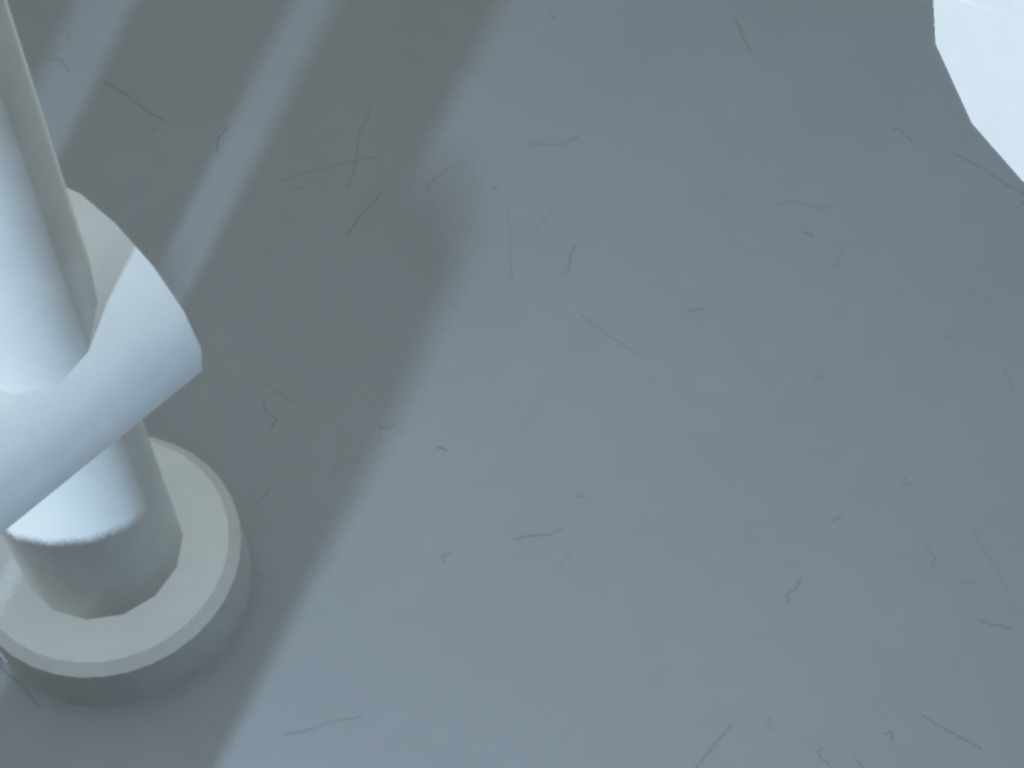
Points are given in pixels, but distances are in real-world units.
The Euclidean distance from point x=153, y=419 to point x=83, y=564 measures 130 millimetres.
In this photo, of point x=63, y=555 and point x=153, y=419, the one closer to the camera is point x=63, y=555.
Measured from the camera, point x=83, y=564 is 689 millimetres away.
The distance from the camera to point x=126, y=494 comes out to 672 millimetres.
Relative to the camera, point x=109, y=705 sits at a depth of 737 millimetres.
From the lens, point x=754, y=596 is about 759 millimetres away.
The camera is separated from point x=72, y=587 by 702 millimetres.
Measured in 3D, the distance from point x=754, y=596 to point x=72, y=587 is 254 millimetres.
